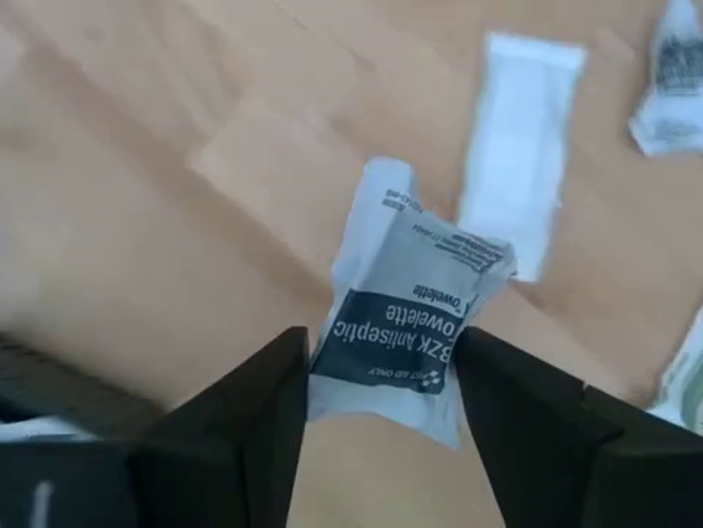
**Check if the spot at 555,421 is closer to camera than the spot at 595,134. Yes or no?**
Yes.

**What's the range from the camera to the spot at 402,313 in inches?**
4.3

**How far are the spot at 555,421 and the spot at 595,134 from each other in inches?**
5.8

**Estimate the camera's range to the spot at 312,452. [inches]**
7.6

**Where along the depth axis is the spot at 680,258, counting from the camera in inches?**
7.2

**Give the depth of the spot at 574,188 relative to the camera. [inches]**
7.2

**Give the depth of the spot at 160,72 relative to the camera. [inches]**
7.2

